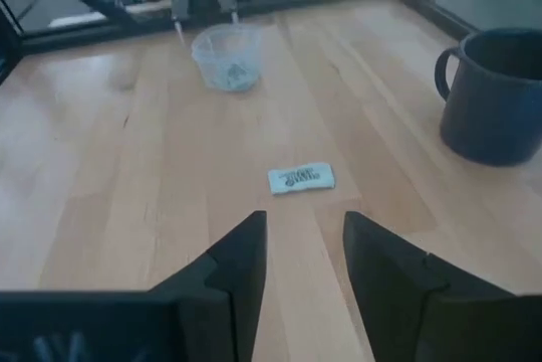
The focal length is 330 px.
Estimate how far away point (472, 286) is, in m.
0.061
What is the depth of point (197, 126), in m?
0.392
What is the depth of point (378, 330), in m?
0.079
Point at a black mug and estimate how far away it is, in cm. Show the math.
Location: (526, 68)
Edges: (515, 29), (515, 164)
Span in pixels = 164 - 29 = 135 px
Actual span ≈ 12.7 cm
Distance from the camera = focal length × actual span / span in pixels = 330 × 12.7 / 135 = 31.0 cm
